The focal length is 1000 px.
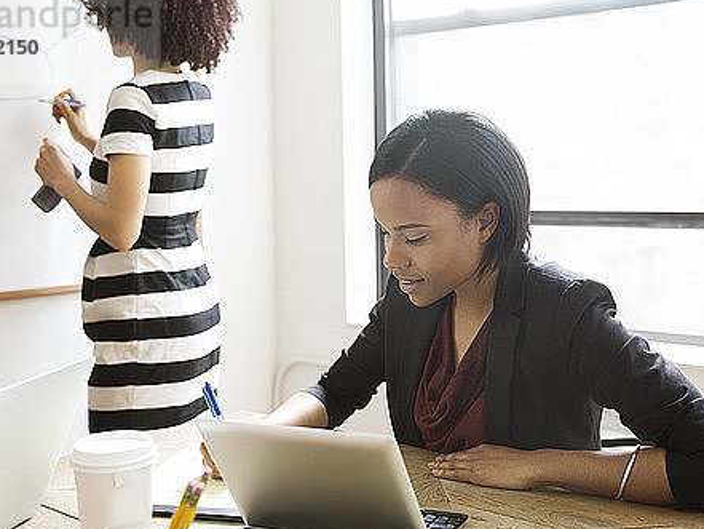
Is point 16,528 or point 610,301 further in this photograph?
point 610,301

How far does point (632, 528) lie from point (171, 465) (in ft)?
2.15

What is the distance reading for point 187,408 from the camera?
2168 mm

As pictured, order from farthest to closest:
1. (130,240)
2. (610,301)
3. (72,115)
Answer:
(72,115) > (130,240) > (610,301)

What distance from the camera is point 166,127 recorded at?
2022 millimetres

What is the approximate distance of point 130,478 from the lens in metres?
1.02

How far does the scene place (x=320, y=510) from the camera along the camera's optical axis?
117cm

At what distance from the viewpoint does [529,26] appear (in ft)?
9.42

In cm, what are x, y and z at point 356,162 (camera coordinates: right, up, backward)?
(2, 32, -318)

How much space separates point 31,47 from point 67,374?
149cm

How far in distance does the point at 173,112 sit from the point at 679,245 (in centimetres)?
138

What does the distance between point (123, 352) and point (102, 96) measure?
0.89 meters

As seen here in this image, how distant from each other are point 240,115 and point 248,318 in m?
0.64

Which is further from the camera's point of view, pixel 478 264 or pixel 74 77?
pixel 74 77

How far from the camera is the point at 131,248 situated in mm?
2069

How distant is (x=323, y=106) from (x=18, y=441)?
6.95 feet

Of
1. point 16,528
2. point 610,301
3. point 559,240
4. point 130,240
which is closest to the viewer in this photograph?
point 16,528

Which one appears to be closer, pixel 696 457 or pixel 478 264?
pixel 696 457

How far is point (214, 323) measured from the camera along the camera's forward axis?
2.25 metres

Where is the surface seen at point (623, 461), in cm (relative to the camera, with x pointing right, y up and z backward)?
(36, -26, -132)

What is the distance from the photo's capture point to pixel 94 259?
2.10 meters

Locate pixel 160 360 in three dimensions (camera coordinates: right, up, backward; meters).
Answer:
(-0.40, -0.20, -2.10)

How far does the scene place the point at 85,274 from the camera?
2132 millimetres
